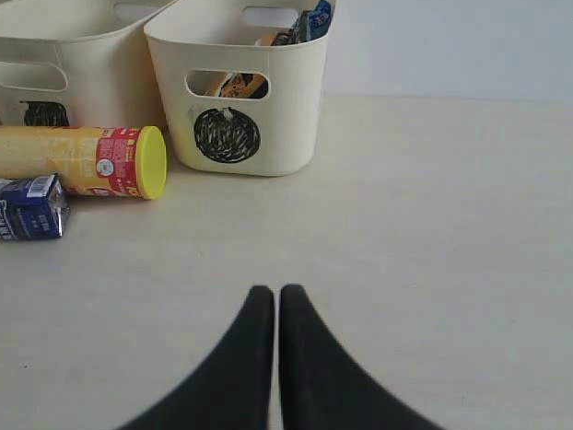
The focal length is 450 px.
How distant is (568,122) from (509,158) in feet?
0.48

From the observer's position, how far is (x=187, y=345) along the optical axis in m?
0.32

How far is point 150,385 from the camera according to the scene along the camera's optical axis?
0.973ft

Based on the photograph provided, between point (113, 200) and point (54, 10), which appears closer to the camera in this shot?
point (113, 200)

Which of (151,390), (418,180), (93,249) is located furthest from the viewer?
(418,180)

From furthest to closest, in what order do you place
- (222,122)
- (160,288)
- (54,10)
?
(54,10), (222,122), (160,288)

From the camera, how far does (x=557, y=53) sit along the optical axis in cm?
59.4

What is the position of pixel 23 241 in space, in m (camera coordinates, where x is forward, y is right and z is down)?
(0.403, -0.232, 0.023)

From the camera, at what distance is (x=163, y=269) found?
1.239 ft

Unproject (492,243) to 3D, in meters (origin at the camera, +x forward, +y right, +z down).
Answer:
(0.402, 0.179, 0.025)

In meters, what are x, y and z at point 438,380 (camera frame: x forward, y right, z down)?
(0.299, 0.097, 0.106)

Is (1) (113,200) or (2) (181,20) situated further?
(2) (181,20)

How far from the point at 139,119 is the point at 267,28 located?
235 mm

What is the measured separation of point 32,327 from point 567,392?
361mm

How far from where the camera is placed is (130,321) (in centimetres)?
33.6

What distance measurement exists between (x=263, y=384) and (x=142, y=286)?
310mm

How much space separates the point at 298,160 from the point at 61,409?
30.5 cm

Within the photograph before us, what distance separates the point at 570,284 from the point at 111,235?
384mm

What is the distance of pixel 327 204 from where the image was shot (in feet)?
1.47

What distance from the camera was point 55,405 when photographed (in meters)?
0.28

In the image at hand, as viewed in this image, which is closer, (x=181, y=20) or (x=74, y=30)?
(x=181, y=20)

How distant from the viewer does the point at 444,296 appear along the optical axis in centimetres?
35.5

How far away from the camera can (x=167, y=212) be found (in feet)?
1.44
